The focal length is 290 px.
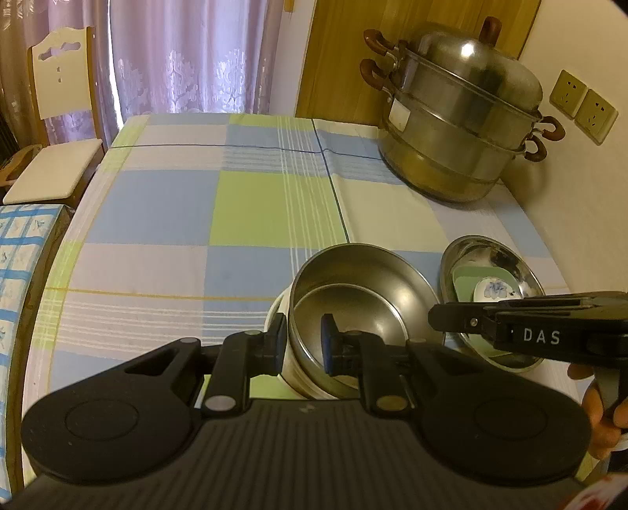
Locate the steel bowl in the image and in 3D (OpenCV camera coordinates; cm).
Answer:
[361,297], at (4.3, 3.8, 22.5)

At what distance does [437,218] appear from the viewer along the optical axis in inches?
17.97

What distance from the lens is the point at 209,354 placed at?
3.73 inches

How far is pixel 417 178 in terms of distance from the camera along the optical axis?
18.23 inches

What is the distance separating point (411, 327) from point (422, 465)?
18.0cm

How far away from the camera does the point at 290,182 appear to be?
0.446m

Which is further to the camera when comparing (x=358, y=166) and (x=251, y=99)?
(x=251, y=99)

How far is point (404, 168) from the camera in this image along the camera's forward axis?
18.50 inches

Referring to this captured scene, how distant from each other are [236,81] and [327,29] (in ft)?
3.260

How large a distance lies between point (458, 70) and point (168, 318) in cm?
48.6

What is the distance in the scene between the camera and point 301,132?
1.804 feet

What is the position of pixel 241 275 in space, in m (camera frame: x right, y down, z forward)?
(-0.074, 0.031, 0.328)

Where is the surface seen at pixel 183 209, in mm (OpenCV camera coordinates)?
(-166, -53, 372)

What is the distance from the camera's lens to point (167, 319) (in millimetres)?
276

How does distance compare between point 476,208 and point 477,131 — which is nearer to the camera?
point 477,131

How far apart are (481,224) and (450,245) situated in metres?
0.166

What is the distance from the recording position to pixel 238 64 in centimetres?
118.5

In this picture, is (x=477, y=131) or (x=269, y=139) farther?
(x=269, y=139)
